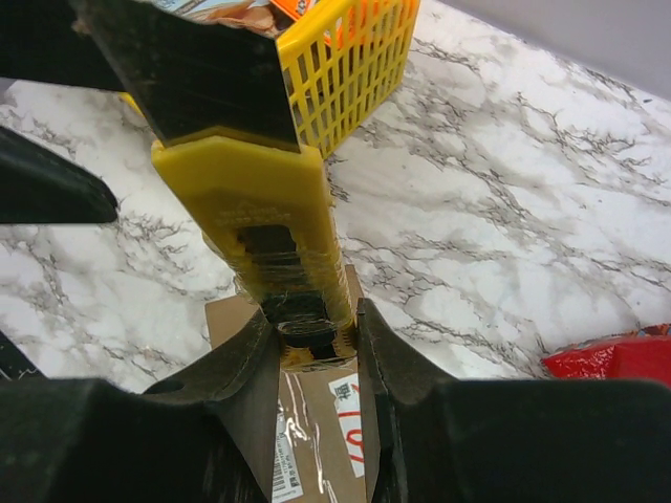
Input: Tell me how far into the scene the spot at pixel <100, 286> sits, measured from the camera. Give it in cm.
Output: Around 50.3 cm.
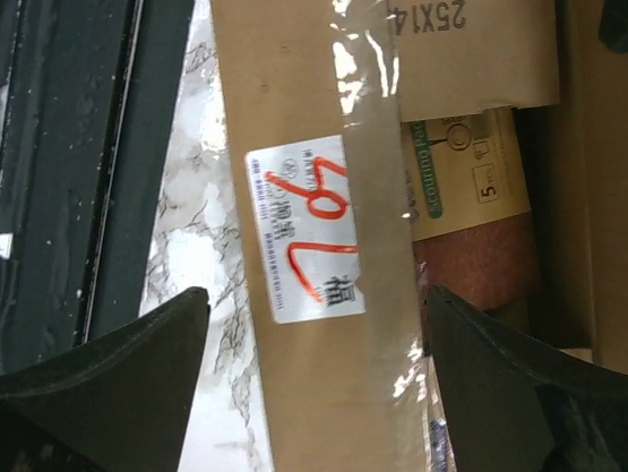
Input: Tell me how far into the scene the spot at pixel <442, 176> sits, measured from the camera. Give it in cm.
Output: Around 19.8 cm.
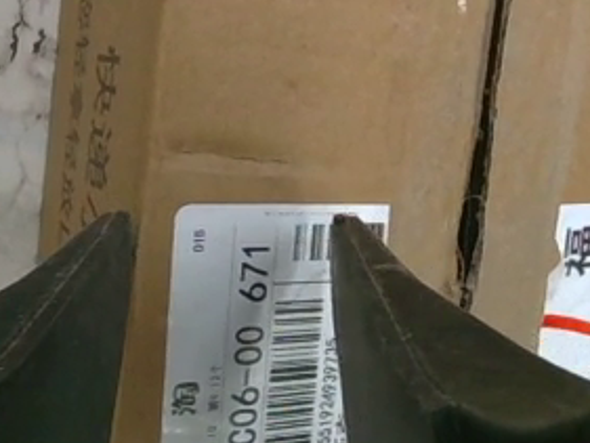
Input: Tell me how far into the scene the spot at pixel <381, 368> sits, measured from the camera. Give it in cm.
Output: Around 8.3 cm.
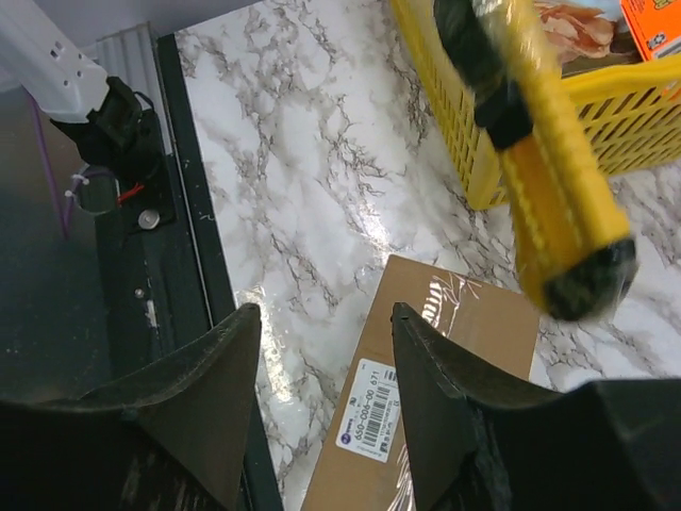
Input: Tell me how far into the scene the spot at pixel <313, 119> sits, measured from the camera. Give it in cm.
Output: Around 58.8 cm.
